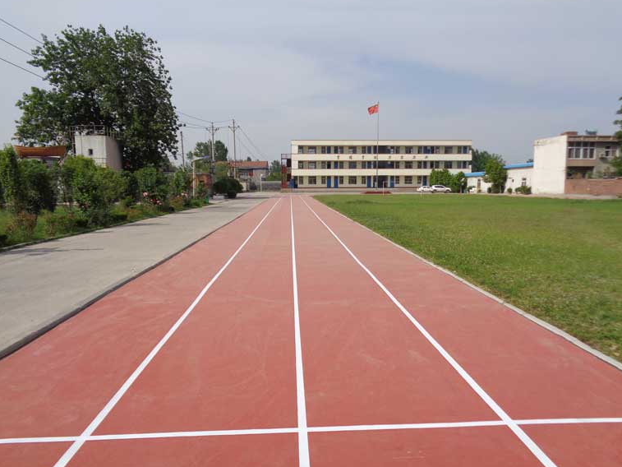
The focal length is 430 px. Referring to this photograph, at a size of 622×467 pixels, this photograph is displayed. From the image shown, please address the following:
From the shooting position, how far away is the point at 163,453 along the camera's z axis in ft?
11.6

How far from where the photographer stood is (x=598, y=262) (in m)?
11.5

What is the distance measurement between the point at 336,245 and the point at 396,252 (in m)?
2.54

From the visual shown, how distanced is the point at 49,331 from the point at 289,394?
167 inches

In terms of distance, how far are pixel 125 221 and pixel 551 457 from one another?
24.9m

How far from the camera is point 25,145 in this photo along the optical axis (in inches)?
1804

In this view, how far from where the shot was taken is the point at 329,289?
8.81 m

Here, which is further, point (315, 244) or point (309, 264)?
point (315, 244)

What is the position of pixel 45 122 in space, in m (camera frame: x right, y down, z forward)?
(-27.12, -11.37, 43.98)

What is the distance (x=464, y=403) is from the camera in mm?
4291

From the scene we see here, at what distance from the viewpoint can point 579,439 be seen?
145 inches

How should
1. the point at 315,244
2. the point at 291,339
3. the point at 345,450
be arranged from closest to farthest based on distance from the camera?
the point at 345,450, the point at 291,339, the point at 315,244

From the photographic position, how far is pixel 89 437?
3.78m

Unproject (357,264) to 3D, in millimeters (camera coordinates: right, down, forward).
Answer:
(1251, 840, 11606)

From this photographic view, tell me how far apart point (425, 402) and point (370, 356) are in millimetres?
1203

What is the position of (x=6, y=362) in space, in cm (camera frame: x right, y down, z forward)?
(-386, 163, 543)

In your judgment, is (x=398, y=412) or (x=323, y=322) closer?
(x=398, y=412)

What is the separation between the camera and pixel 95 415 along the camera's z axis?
13.6 feet

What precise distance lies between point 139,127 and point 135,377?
3834cm

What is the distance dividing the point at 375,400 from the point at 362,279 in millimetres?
5437

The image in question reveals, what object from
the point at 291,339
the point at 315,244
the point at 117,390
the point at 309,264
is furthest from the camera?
the point at 315,244

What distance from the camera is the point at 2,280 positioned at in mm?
9582

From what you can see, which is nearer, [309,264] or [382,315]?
[382,315]
